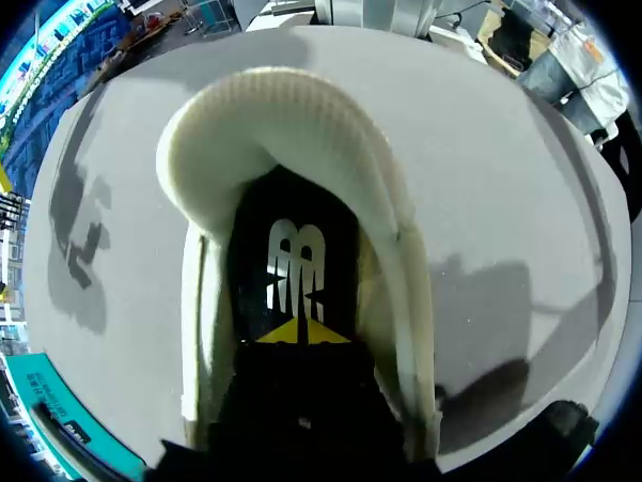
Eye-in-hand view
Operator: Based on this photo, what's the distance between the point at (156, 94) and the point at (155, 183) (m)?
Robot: About 0.142 metres.
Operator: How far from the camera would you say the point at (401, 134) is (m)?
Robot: About 0.152 metres.
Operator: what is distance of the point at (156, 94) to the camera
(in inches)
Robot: About 7.0 inches.
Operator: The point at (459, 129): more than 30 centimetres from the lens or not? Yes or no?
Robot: No.
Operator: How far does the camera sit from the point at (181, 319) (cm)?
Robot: About 14.1 centimetres.
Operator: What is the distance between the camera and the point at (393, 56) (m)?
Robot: About 0.167 metres.
